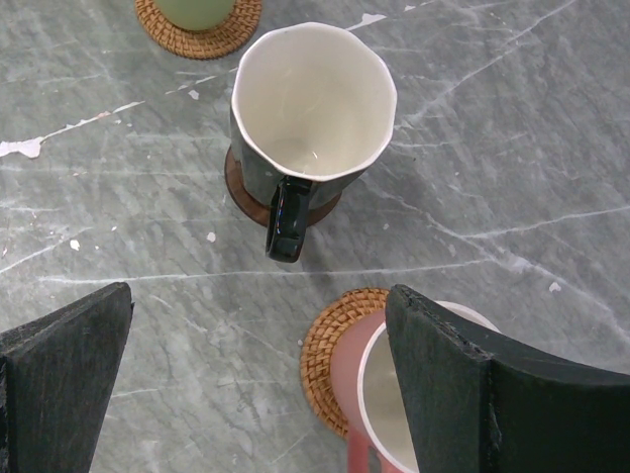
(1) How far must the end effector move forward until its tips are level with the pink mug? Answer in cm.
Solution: 1.0 cm
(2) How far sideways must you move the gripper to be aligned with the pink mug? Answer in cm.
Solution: Right 4.4 cm
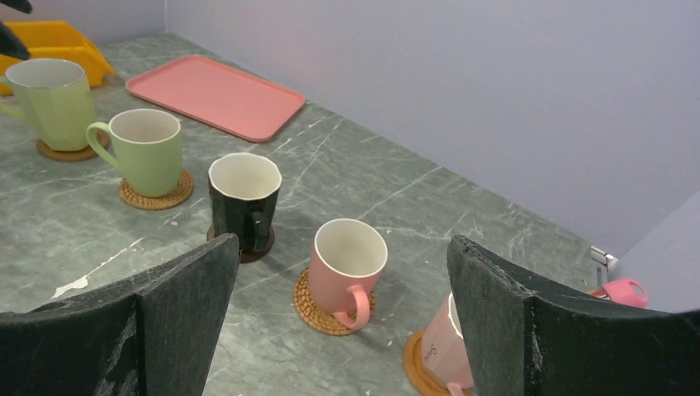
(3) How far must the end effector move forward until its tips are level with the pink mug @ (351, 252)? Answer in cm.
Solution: 15.1 cm
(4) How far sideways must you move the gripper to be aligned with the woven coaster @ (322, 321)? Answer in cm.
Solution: Left 3.6 cm
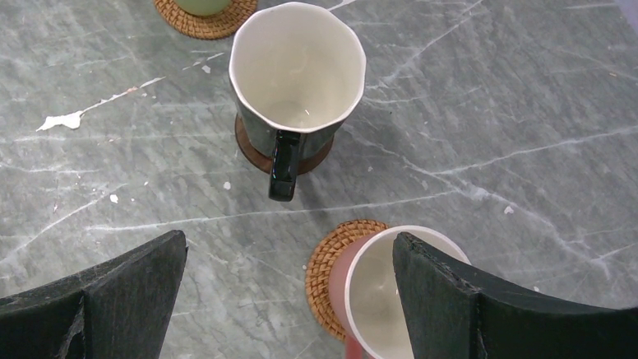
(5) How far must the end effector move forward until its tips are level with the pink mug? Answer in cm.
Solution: 5.8 cm
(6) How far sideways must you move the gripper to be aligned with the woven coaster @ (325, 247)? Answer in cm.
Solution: Right 2.6 cm
